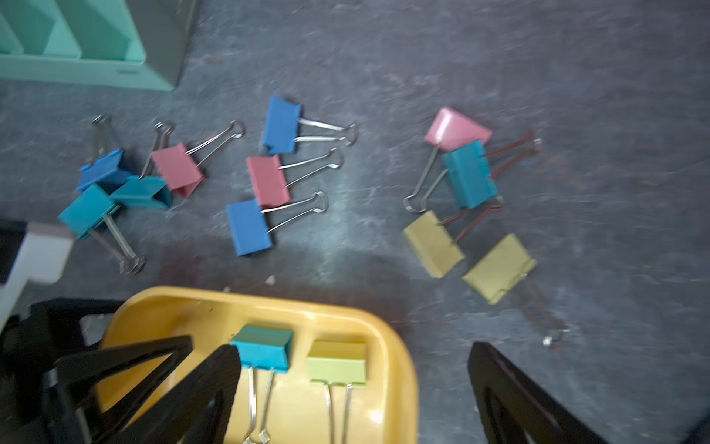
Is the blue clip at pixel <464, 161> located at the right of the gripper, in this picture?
yep

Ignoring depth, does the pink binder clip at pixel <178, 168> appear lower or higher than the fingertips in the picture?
higher

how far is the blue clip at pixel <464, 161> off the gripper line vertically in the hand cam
up: 3.1 cm

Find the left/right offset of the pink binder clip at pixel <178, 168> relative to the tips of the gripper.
left: 19.1 cm

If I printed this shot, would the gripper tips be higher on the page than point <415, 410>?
yep

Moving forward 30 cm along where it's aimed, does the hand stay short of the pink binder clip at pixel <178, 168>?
nope

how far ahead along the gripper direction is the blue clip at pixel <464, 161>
16.3 cm

